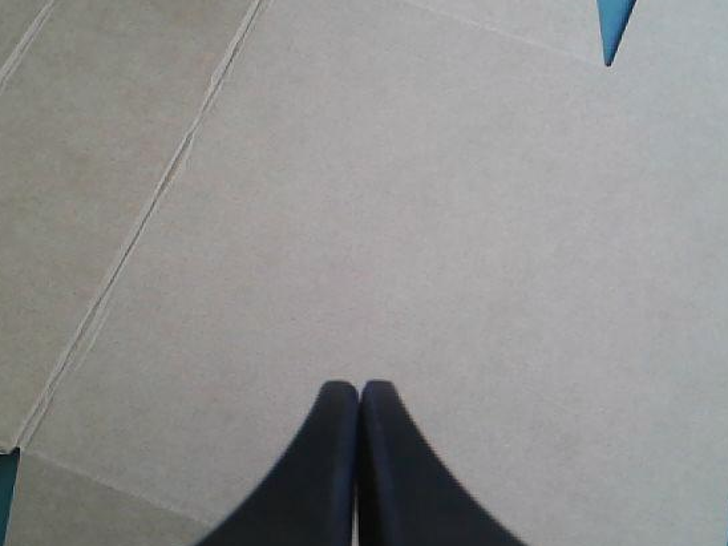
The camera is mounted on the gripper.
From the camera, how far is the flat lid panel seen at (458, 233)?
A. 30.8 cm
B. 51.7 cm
A.

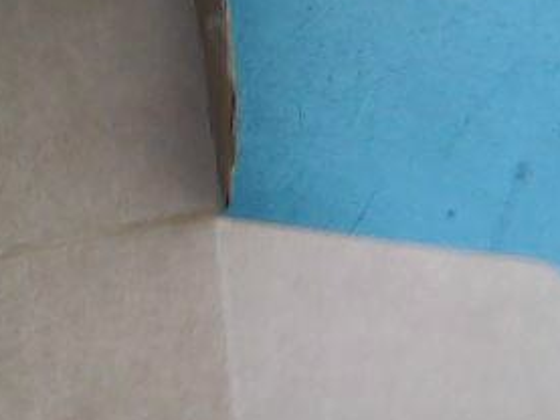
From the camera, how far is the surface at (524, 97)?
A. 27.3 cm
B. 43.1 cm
B.

